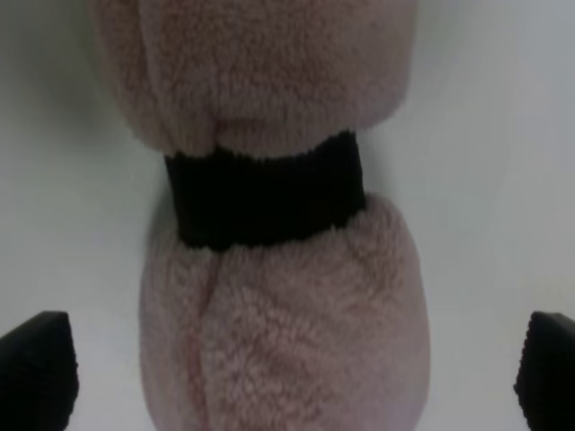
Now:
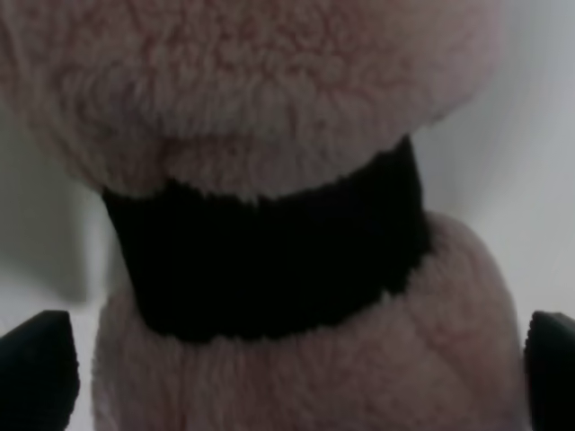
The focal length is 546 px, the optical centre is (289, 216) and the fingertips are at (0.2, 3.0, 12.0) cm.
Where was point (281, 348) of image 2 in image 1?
[270, 250]
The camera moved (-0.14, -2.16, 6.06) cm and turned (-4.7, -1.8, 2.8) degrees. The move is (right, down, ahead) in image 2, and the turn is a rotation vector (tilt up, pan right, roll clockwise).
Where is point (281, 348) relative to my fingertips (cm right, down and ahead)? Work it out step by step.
Match in image 1: (270, 250)
Lens distortion: small
With the camera's turn undone = (270, 250) rotated by (4.7, 1.8, -2.8) degrees = (288, 206)
Shift in y = 206 − 348 = -142 px
Pixels from centre = 206 − 216 = -10 px
Depth = (focal length × move down − pixels from centre × move ahead) ÷ shift = (546 × (-2.16) − (-10) × 6.06) ÷ (-142) = (-1179.36 − (-60.6)) ÷ (-142) = -1118.76 ÷ (-142) = 7.9 cm
Right of the camera = (x − centre x) × depth ÷ focal length = (281 − 289) × 7.9 ÷ 546 = -0.1 cm
Down from the camera = (y − centre y) × depth ÷ focal length = (348 − 216) × 7.9 ÷ 546 = 1.9 cm
From the fingertips = (right, down, depth) − fingertips = (-0.1, 1.9, 7.9) − (0.2, 3.0, 12.0) = (-0.3, -1.1, -4.1) cm
Between the fingers? no
